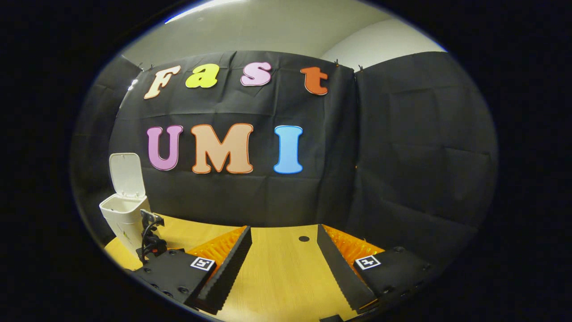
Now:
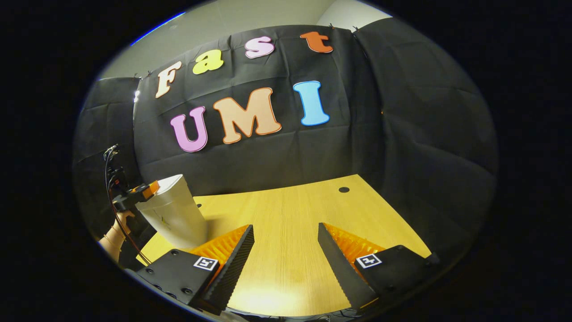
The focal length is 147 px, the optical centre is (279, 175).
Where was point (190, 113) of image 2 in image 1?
[167, 129]
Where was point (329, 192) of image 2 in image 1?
[289, 239]
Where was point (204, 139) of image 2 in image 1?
[174, 161]
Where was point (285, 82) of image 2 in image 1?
[268, 121]
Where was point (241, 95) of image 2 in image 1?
[221, 125]
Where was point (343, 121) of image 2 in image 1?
[315, 174]
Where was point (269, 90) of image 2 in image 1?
[250, 127]
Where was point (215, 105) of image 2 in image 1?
[193, 129]
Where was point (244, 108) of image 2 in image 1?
[220, 140]
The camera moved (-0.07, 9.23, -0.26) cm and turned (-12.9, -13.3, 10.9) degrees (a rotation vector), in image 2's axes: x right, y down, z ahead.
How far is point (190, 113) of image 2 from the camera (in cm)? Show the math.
Same point in image 1: (167, 129)
Lens distortion: too large to triangulate
Depth ~ 70.7 cm
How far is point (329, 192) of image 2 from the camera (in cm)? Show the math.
Same point in image 1: (289, 239)
Lens distortion: too large to triangulate
Depth ~ 66.6 cm
